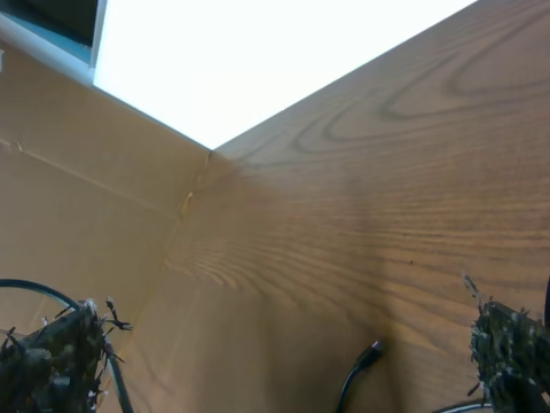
Depth check: which is nearer the camera, the point at (447, 109) or the point at (218, 327)? point at (447, 109)
Can you measure the point at (448, 383) to the point at (218, 327), in inches? Leave out the unit. 14.7
How much further away from here is the point at (438, 41) than the point at (402, 255), in inches? Leave out the unit. 3.4
More than 24in between the camera and the point at (201, 123)? Yes.
Which one's further back, the point at (448, 383) or the point at (405, 277)? point at (405, 277)
So how far is the point at (447, 109) from the point at (201, 123), in inches? Leave out the unit. 27.1
What is the distance between the point at (405, 277) and the point at (438, 41), measured point to point, in inches? Leave out the unit. 10.6
